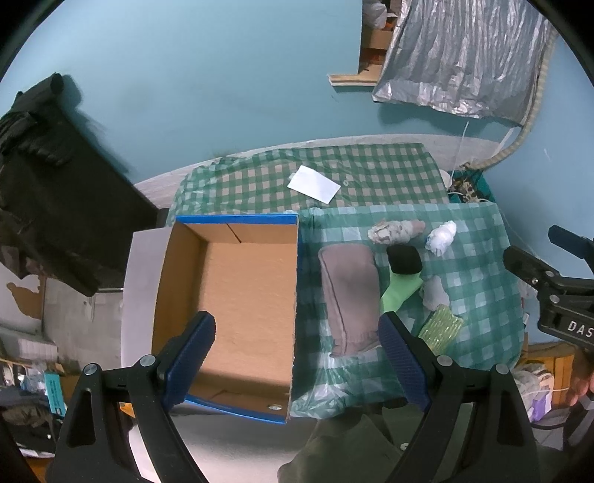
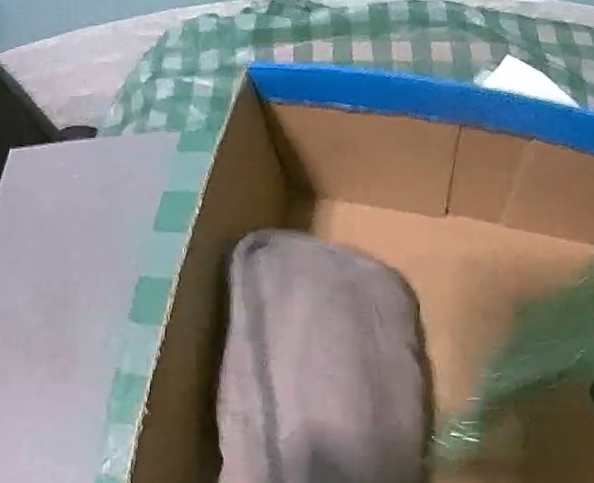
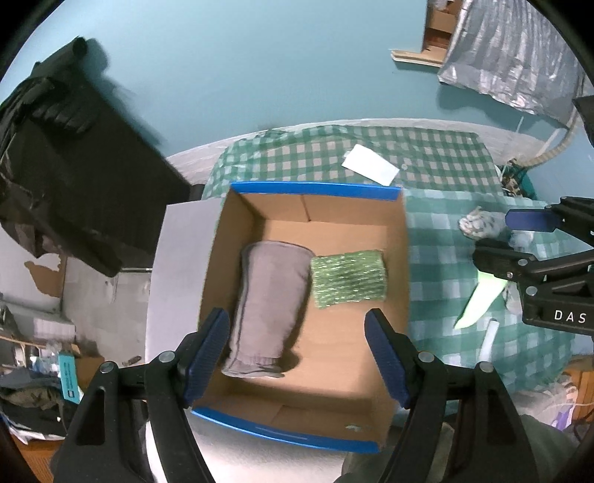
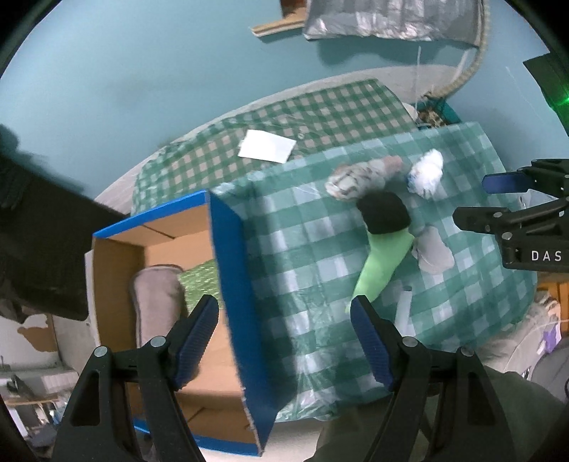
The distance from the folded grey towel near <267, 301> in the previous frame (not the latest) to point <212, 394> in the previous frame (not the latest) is 6.2 in.
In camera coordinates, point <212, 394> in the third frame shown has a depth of 9.9 in.
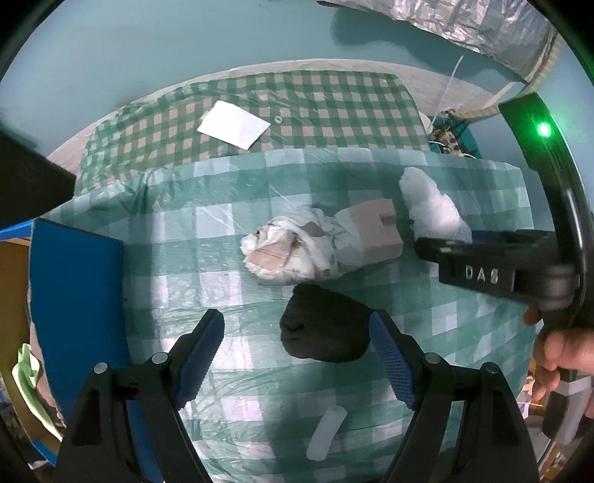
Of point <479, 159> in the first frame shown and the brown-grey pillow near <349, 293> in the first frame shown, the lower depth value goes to the brown-grey pillow near <349, 293> in the first frame shown.
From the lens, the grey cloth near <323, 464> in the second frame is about 8.3 in away.
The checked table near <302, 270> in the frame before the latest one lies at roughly 11.7 in from the camera.
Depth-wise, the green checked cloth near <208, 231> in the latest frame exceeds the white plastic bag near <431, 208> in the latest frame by 1.0 in.
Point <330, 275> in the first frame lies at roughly 15.6 in from the camera.
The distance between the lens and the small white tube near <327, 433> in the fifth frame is 6.5 in.
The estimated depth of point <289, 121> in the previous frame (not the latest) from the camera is 28.8 in.
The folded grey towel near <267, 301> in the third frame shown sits 11.7 in from the camera.
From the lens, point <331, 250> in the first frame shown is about 16.4 in away.
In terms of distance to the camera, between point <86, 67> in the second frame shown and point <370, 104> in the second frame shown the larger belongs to point <86, 67> in the second frame shown.
